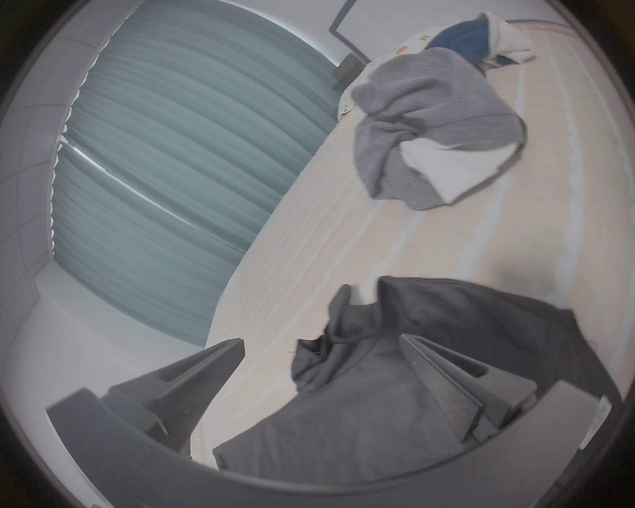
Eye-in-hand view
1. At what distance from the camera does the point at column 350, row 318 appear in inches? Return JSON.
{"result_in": 6.3}
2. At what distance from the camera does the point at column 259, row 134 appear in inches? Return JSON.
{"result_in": 41.2}
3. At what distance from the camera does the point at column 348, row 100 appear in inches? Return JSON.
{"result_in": 27.5}
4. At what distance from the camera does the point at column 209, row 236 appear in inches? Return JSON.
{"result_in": 50.8}
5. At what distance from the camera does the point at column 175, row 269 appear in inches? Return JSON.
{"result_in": 51.5}
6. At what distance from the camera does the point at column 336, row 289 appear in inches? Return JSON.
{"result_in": 9.1}
